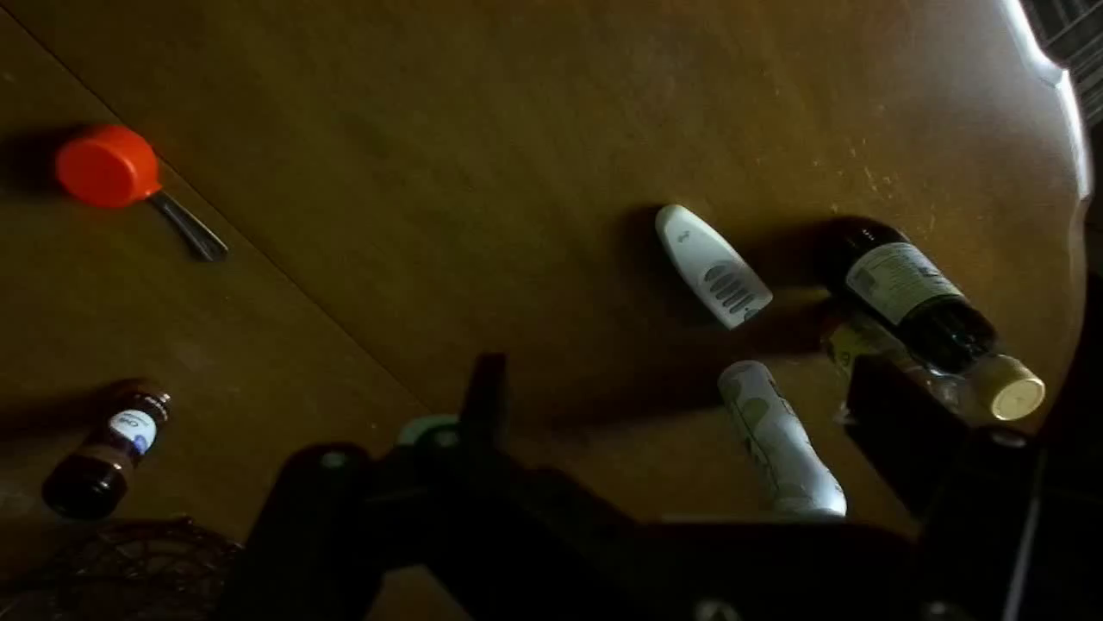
**What's the distance between the dark jar @ column 107, row 449 and the white spray bottle @ column 779, row 440? A rough figure will do.**
0.53m

**which is deeper the white spray bottle or the yellow cap**
the white spray bottle

**the white remote, width
A rough figure will do.**
0.05m

**Quick one: depth of the dark jar? A rough figure will do.**
0.48m

